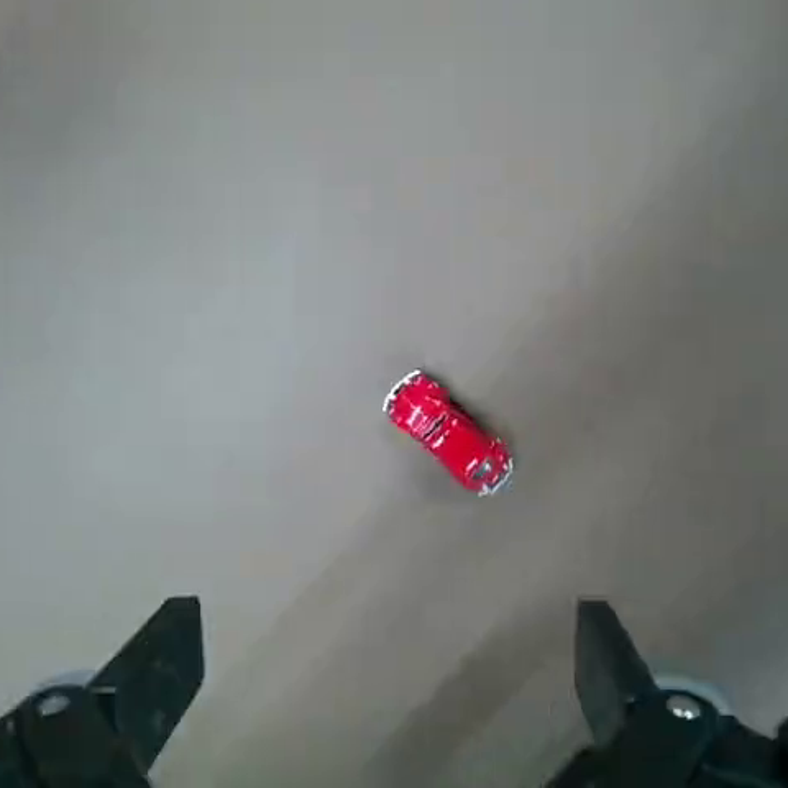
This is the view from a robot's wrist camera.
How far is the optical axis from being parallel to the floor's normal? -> ~10°.
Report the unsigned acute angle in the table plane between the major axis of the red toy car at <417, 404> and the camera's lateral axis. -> ~42°.
